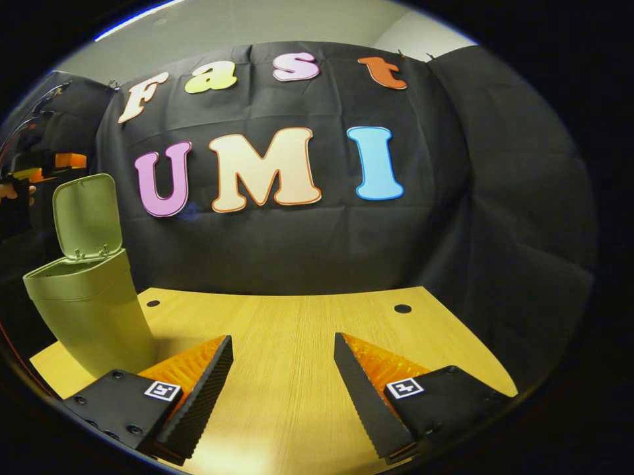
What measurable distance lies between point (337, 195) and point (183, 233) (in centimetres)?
57.5

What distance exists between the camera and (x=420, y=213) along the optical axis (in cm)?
70.1

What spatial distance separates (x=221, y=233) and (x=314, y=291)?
405 millimetres

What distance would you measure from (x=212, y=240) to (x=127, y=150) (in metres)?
0.658

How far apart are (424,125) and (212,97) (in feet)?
2.816

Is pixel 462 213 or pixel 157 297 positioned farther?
pixel 462 213

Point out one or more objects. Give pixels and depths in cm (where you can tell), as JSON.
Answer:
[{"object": "green garbage bin", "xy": [92, 316]}, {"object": "wooden desktop", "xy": [297, 343], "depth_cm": 44.5}]

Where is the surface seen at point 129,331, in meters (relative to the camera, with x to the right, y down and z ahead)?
(-0.339, 0.201, 0.233)

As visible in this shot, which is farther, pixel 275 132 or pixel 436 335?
pixel 275 132

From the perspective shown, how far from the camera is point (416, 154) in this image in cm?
67.1

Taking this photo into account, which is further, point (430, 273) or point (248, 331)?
point (430, 273)

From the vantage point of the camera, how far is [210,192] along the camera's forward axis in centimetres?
64.7

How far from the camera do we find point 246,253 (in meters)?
0.695

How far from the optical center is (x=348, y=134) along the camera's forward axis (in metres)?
0.649

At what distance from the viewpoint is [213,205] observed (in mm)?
655

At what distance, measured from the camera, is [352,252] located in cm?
71.0

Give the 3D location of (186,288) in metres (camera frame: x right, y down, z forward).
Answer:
(-0.519, 0.236, 0.703)

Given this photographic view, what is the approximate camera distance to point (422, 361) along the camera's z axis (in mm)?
348
